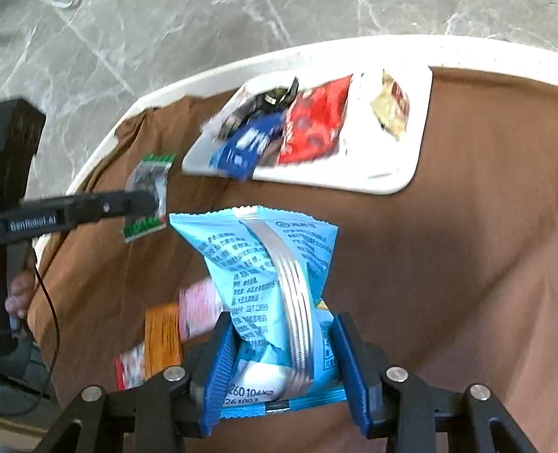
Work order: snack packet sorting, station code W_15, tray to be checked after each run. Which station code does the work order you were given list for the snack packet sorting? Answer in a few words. Station code W_15
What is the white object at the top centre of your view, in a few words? A white tray holding small packets
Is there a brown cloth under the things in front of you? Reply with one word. Yes
What's the z-distance of point x=244, y=281 from the camera? Tell me briefly. The z-distance from the camera to point x=244, y=281 is 10.2 centimeters.
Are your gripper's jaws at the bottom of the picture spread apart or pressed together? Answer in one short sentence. The jaws are spread apart.
Estimate, in the real 3D scene, the distance from point x=440, y=302 to the light-blue bag at x=269, y=287. Answer in a sentence. The estimated distance from the light-blue bag at x=269, y=287 to point x=440, y=302 is 14.5 centimeters.
Let me know the depth of point x=58, y=356. Tell me briefly. Point x=58, y=356 has a depth from the camera of 32.5 centimeters.
What's the z-distance of the light-blue bag at x=269, y=287 from the camera? Answer in a sentence. The camera's distance to the light-blue bag at x=269, y=287 comes out to 9.6 centimeters.
